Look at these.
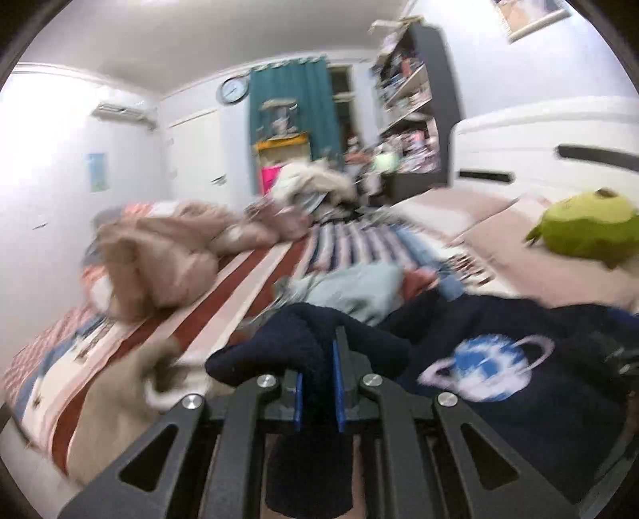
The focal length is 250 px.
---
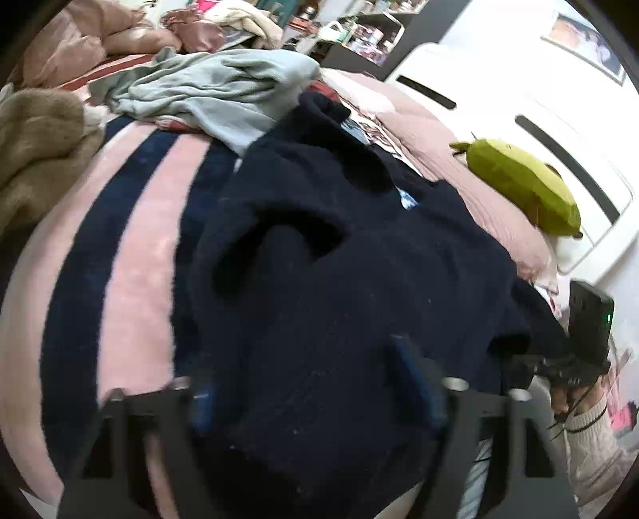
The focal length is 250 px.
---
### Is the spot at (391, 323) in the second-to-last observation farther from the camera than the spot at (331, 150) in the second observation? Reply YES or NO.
YES.

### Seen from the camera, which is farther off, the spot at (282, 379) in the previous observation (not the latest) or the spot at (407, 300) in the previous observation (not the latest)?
The spot at (407, 300) in the previous observation (not the latest).

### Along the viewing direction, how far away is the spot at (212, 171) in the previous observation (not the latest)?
Approx. 290.5 cm.

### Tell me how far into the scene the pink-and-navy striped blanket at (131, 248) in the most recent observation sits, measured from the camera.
Approx. 10.6 cm.

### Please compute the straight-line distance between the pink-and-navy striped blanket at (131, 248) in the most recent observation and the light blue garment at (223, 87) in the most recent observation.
Approx. 21.7 cm.

